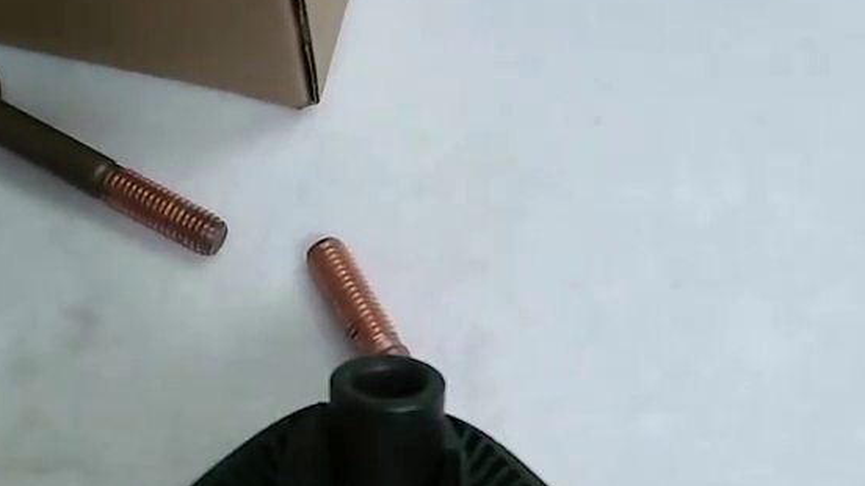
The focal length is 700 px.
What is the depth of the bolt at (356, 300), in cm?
15.2
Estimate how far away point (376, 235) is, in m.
0.164
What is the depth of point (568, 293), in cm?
16.2
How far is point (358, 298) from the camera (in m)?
0.153
